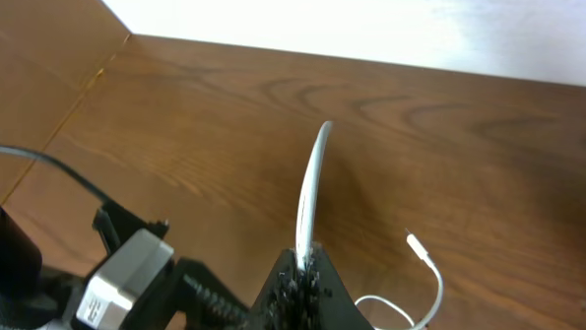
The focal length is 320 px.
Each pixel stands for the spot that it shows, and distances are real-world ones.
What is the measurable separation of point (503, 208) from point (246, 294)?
15.04 inches

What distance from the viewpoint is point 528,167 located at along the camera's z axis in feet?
1.436

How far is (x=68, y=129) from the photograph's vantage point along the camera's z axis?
799mm

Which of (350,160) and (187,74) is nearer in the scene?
(350,160)

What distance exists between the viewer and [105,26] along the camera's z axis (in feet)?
2.774

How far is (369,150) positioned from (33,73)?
79.2cm

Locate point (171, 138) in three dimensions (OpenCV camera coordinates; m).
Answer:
(-0.255, -0.056, 0.672)

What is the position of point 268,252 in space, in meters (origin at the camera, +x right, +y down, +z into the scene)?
(-0.038, 0.136, 0.499)

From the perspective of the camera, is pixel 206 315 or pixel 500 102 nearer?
pixel 206 315

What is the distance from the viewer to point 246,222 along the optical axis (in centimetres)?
53.4

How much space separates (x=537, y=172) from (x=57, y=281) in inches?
21.51

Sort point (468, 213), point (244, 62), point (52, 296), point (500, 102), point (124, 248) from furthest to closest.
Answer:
1. point (244, 62)
2. point (500, 102)
3. point (468, 213)
4. point (52, 296)
5. point (124, 248)

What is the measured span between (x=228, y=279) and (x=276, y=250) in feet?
0.285

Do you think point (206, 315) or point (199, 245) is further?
point (199, 245)

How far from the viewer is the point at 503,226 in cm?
41.7

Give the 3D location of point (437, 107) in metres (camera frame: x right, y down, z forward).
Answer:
(0.236, -0.093, 0.518)

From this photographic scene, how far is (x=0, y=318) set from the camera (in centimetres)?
19.4

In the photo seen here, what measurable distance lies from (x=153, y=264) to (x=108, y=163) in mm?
617

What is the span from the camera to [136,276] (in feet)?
0.551

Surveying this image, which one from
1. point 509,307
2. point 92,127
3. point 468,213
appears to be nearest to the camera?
point 509,307

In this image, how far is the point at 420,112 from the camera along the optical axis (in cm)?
52.3

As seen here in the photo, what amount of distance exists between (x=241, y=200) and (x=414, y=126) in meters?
0.313

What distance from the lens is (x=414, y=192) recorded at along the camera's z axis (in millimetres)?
471
